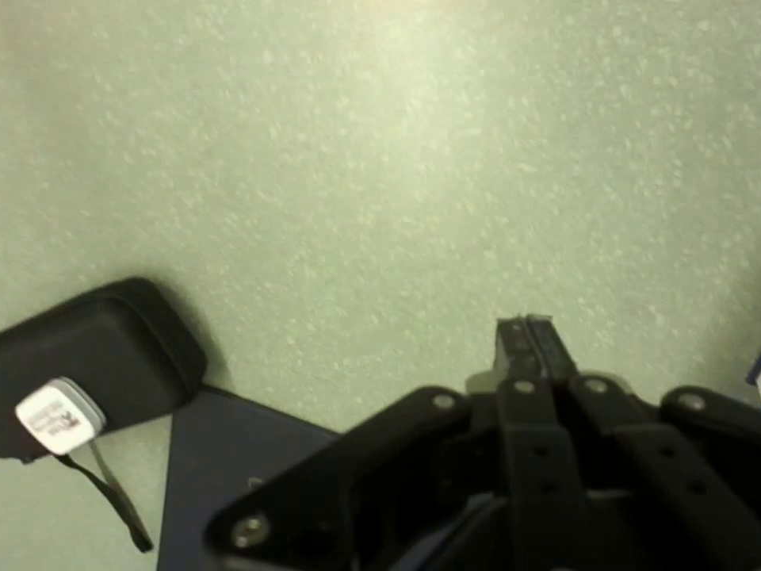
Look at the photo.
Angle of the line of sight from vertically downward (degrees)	30
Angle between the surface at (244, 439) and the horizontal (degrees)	6
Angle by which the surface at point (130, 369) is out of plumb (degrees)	81
